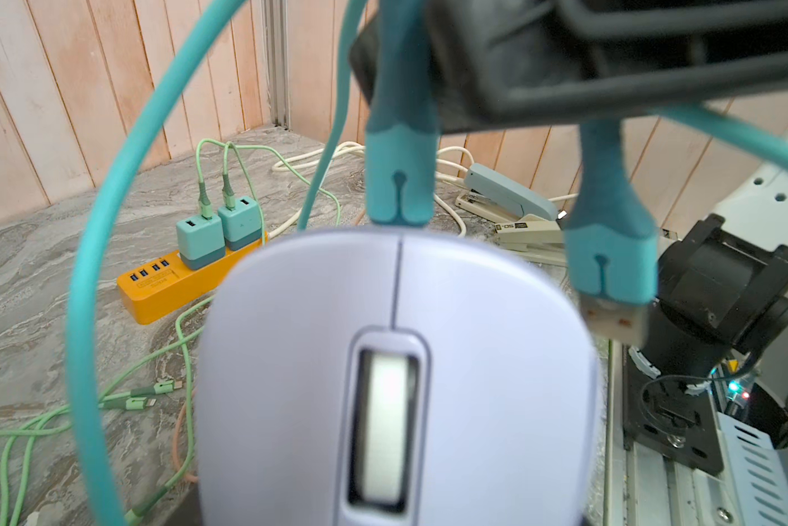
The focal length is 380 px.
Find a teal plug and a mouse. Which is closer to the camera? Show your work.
Teal plug: pixel (201, 242), depth ~ 37.8 cm
Mouse: pixel (450, 447), depth ~ 5.4 cm
Depths: 5.4 < 37.8
Answer: mouse
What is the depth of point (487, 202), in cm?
58.1
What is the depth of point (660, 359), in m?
0.352
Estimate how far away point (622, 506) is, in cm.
27.4
